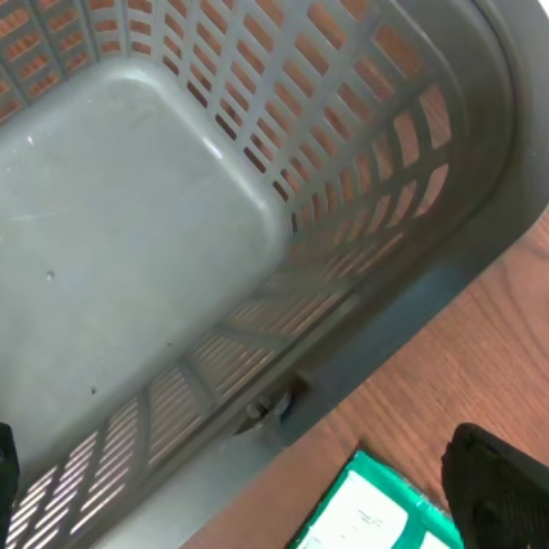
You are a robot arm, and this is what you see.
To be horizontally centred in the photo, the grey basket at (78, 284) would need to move right.
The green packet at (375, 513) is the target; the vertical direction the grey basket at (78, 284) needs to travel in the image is down.
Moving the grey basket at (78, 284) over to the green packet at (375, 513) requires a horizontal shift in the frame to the right.
